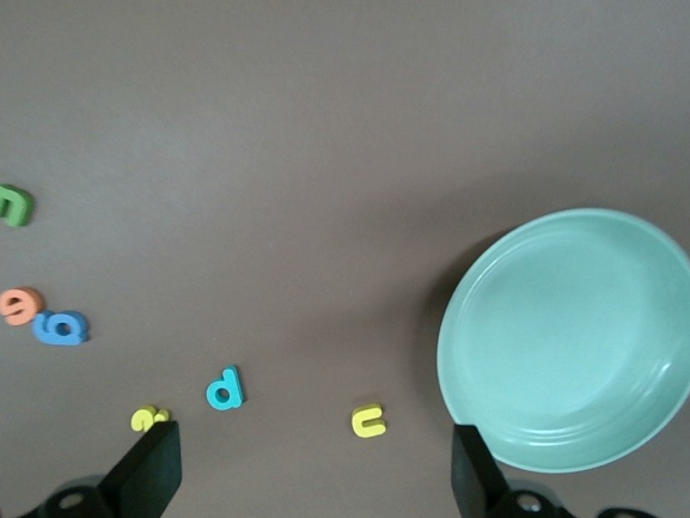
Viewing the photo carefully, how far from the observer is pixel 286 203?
1.078 ft

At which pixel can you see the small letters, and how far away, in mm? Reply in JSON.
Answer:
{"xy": [225, 388], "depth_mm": 344}

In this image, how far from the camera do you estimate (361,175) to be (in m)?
0.33

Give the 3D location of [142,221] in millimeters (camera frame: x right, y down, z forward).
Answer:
(-143, -26, 329)

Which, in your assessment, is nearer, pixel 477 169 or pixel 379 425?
pixel 477 169

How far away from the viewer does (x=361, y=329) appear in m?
0.35

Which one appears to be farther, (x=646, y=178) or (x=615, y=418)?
(x=615, y=418)

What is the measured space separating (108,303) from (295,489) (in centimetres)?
20.6

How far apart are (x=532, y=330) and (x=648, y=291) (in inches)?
3.51

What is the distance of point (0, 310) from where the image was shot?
1.079 feet

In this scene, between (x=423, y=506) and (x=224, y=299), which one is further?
(x=423, y=506)

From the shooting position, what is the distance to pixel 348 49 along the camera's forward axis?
31.1 centimetres

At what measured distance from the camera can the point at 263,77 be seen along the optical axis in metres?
0.31

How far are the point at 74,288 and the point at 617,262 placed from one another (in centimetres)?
39.6

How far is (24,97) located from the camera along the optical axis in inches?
12.30

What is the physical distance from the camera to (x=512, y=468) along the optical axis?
1.219 ft

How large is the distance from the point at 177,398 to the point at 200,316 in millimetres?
69

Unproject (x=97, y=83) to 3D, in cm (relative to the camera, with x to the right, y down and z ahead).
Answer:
(-16.6, -11.8, 31.2)
